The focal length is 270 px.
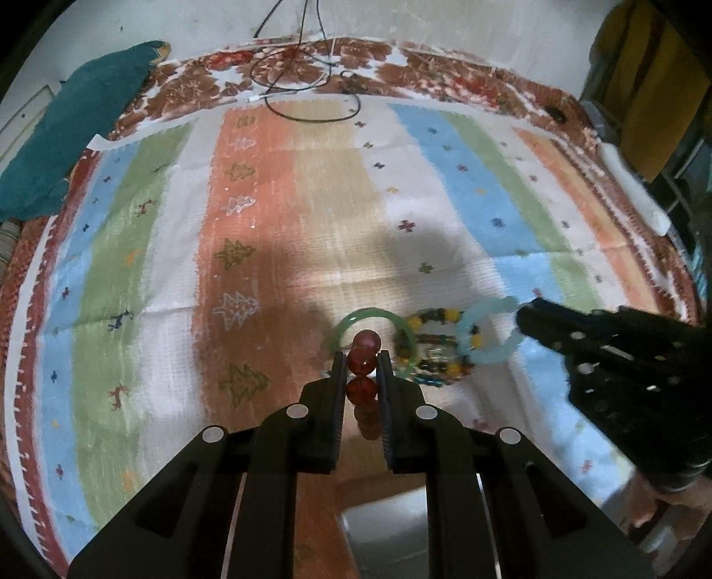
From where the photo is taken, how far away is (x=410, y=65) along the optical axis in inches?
21.51

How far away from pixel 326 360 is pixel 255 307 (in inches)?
3.09

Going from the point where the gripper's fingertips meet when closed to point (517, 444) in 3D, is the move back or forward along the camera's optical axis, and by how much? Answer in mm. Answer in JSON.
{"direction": "back", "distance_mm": 73}

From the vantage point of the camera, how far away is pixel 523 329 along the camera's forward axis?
5.69 inches

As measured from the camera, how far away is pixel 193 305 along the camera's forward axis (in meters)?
0.22

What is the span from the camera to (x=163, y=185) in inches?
11.16

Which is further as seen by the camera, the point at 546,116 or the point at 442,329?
the point at 546,116

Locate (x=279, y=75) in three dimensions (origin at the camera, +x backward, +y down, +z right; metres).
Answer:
(-0.453, -0.495, -0.183)

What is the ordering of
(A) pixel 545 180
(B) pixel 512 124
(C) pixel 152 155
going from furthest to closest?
(B) pixel 512 124
(A) pixel 545 180
(C) pixel 152 155

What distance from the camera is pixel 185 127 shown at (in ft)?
1.15

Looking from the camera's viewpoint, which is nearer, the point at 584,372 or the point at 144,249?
the point at 584,372

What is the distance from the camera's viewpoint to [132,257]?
23.2 cm

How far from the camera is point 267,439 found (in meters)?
0.06

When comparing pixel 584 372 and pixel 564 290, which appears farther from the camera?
pixel 564 290

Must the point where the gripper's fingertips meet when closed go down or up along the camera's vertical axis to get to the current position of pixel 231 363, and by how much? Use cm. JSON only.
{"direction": "down", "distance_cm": 2.3}

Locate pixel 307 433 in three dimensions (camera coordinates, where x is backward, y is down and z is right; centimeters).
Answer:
(-7.1, 4.0, -1.5)

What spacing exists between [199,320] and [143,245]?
135 millimetres

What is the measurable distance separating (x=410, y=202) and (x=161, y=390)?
336mm

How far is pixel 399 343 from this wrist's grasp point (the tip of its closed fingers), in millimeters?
114

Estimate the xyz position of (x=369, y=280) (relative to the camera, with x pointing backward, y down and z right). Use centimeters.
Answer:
(-26.2, -1.3, 0.9)

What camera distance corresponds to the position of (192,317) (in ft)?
0.70

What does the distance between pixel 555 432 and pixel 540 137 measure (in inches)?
29.26

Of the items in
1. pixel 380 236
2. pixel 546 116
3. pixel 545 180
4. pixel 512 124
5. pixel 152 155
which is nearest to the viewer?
pixel 380 236

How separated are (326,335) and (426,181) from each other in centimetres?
25.1

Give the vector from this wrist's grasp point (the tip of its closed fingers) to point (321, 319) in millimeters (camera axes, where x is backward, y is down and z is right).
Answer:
(-107, -12, -34)

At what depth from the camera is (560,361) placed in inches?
9.81

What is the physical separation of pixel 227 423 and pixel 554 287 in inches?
15.59
